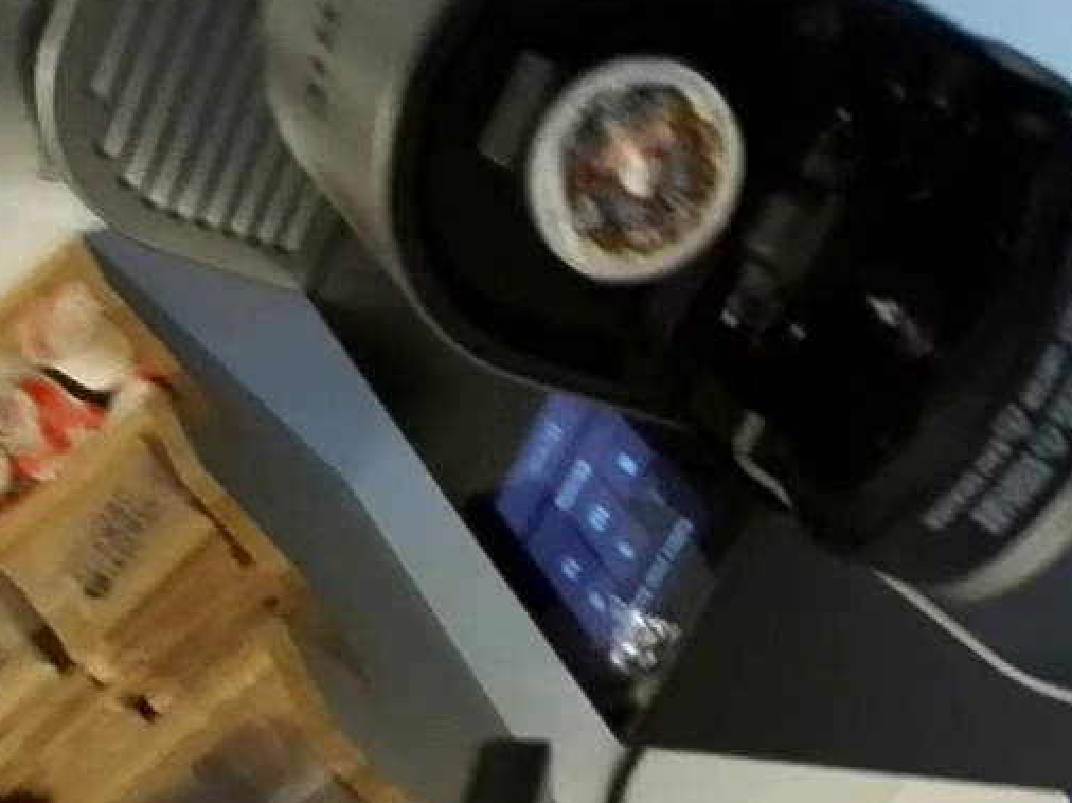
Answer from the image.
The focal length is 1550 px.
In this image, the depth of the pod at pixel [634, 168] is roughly 34.6 cm.
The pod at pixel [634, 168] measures 5.1 cm across.
